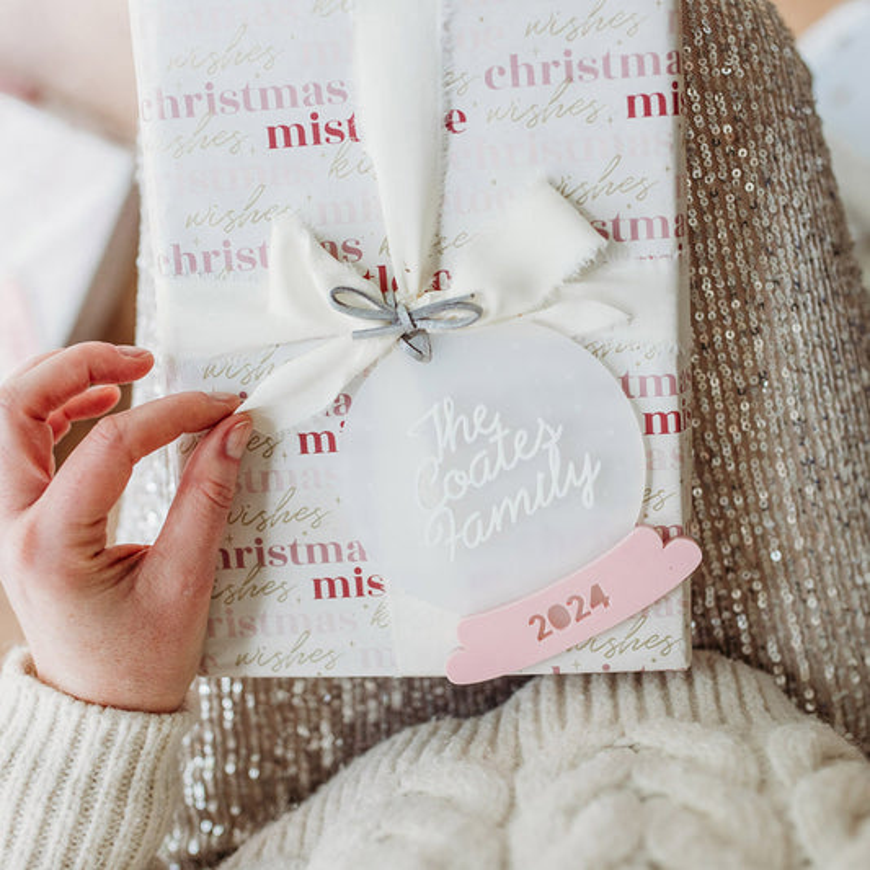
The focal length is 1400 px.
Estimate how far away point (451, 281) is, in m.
0.432
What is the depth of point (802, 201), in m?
0.492
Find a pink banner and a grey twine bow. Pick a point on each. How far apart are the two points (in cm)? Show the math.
Pink banner: pixel (572, 608), depth ≈ 44.1 cm
Grey twine bow: pixel (407, 317), depth ≈ 42.8 cm
Gap across the image ≈ 10.4 cm
Depth gap = 44.1 − 42.8 = 1.3 cm
Straight-line distance = √(gap across the image² + depth gap²) = √(10.4² + 1.3²) = 10.5 cm
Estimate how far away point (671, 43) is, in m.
0.419
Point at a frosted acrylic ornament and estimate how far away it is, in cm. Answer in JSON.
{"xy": [492, 466], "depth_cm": 43.4}
